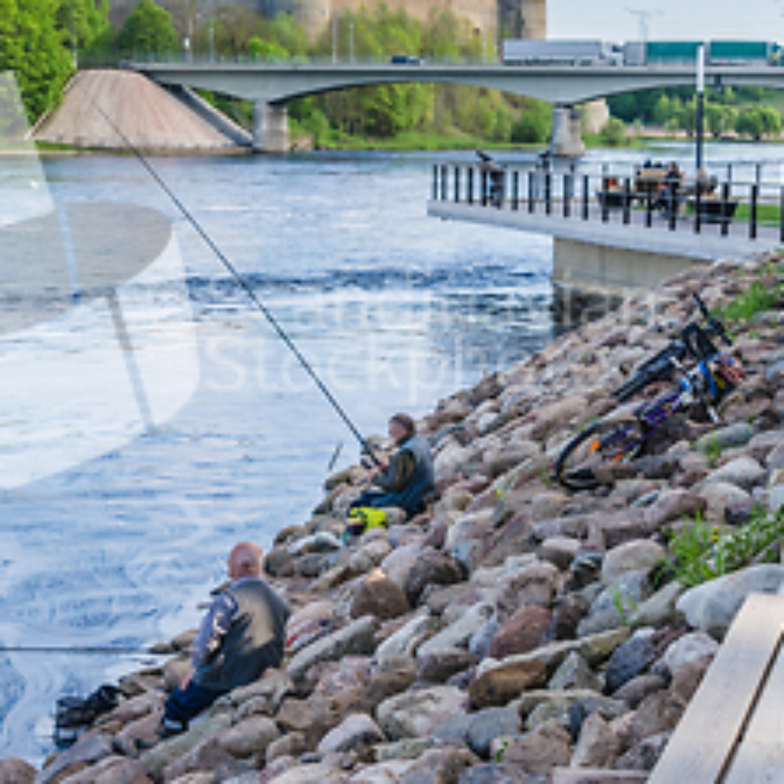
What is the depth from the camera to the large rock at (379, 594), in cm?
808.6
